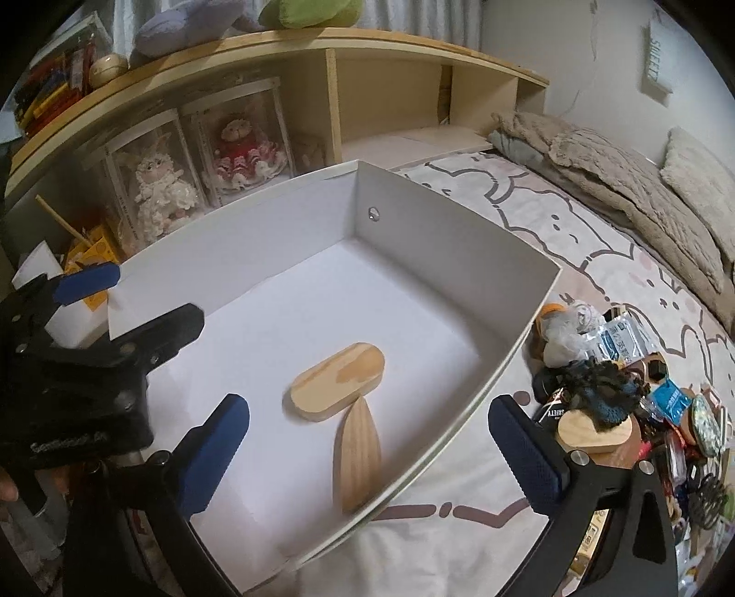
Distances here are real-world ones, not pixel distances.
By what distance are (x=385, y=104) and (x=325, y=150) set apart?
0.436 metres

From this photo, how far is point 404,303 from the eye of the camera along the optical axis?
31.8cm

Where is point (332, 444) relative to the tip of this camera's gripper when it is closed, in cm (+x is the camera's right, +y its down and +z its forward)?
(-3.2, 6.9, 8.9)

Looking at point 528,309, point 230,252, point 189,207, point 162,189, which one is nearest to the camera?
point 528,309

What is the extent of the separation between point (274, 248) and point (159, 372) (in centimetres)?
19.6

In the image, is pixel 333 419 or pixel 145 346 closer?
pixel 145 346

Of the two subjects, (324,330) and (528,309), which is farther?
(324,330)

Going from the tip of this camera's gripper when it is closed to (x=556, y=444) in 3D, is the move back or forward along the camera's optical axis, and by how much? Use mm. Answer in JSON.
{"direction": "back", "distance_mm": 60}

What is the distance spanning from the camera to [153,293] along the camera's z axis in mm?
222

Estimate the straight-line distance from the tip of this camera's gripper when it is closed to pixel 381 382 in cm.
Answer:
13.1

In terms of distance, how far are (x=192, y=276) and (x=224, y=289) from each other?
0.152ft

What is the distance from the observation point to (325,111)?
35.3 centimetres

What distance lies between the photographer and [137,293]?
0.205 metres

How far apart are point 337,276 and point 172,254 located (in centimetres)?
19.4

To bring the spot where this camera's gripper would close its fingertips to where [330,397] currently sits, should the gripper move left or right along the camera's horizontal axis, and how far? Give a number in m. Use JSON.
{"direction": "left", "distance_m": 0.033}

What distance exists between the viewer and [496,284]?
0.262 metres

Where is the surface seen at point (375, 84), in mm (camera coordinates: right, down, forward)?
(17, -639, 589)

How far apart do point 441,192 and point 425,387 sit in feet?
1.301

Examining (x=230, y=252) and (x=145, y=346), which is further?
(x=230, y=252)

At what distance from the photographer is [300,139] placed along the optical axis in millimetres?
430

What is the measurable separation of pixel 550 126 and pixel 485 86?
0.826ft

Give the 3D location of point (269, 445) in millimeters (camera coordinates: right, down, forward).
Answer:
(-85, 108, 214)

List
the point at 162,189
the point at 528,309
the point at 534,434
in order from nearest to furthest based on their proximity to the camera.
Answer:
the point at 534,434 → the point at 528,309 → the point at 162,189

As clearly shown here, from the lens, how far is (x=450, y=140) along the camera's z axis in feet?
2.247

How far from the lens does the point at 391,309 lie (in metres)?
0.312

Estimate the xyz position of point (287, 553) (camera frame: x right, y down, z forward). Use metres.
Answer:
(-0.064, 0.183, 0.158)

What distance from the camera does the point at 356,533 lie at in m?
0.175
